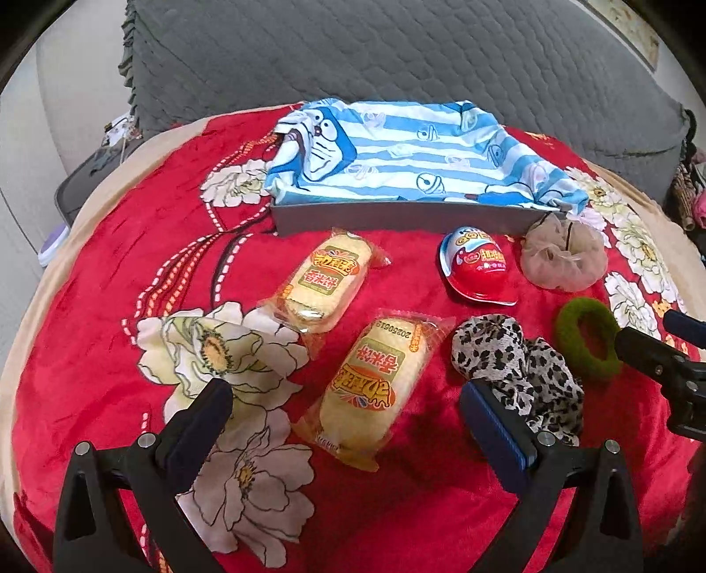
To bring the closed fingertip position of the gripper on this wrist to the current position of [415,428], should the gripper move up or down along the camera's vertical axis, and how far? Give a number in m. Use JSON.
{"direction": "down", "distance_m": 0.036}

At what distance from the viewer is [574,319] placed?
0.509 feet

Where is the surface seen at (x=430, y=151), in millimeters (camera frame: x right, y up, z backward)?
(111, 206, -323)

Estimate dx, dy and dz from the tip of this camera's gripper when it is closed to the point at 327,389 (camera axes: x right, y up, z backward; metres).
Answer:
(-0.011, -0.010, -0.004)

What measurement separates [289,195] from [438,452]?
0.204m

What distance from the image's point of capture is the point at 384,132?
1.123ft

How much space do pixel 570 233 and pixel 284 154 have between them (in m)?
0.272

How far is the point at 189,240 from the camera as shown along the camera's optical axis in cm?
20.9

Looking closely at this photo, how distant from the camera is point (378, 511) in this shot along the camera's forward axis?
10.9 cm

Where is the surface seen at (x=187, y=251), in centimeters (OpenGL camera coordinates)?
(-13.2, 4.1, -19.3)

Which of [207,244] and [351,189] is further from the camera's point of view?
[351,189]

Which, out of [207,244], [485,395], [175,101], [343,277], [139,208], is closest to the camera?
[485,395]

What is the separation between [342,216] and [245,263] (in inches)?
3.44

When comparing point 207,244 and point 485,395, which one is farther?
point 207,244

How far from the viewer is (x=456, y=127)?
340mm

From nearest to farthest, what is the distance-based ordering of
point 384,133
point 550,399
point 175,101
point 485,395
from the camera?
point 485,395
point 550,399
point 384,133
point 175,101

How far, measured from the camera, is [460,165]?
0.307m

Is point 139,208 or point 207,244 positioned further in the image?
point 139,208

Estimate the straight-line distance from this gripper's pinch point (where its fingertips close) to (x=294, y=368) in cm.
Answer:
3.9

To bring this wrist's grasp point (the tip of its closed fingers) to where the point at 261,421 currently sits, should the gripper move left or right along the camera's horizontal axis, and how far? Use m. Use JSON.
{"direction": "left", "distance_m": 0.053}

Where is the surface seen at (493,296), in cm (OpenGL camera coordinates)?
(10.2, 0.3, -17.4)

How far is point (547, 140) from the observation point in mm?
414

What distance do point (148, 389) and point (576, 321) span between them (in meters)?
0.313

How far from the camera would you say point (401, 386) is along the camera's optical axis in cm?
13.1

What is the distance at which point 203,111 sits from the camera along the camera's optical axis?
1.551ft

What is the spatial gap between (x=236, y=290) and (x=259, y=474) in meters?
0.128

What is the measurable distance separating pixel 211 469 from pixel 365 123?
42.6cm
